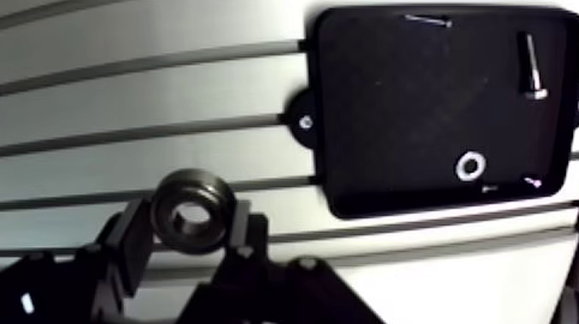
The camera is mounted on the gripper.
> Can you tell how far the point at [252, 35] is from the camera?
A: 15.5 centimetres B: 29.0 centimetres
B
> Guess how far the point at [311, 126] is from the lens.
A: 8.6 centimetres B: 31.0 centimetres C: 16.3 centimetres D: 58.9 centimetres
B
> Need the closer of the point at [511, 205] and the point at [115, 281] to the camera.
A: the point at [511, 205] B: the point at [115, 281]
B
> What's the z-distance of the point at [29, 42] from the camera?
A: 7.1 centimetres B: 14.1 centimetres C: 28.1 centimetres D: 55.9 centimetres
C
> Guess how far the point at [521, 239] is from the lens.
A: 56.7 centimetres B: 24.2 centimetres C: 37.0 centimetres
C
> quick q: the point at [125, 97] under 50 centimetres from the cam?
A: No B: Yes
B
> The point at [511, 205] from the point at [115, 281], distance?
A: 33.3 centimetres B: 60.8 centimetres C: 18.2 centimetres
A
